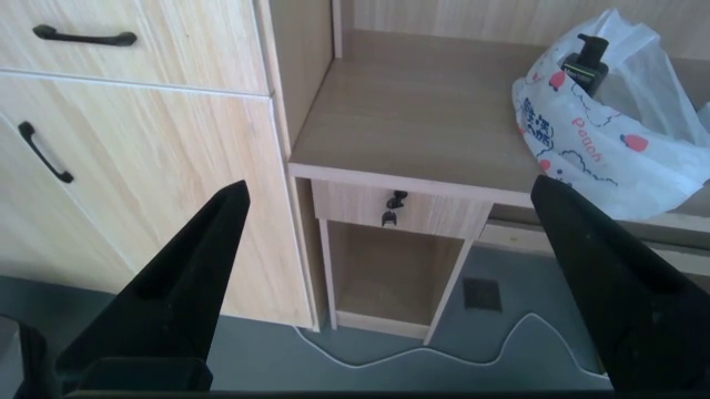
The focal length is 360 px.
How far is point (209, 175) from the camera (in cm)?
56.9
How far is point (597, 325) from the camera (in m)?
0.093
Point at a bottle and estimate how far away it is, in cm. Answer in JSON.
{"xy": [586, 64], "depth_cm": 53.5}
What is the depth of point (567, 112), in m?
0.477
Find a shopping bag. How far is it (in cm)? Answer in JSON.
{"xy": [616, 116], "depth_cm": 43.4}
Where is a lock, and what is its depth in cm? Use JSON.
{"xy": [391, 207], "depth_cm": 55.0}
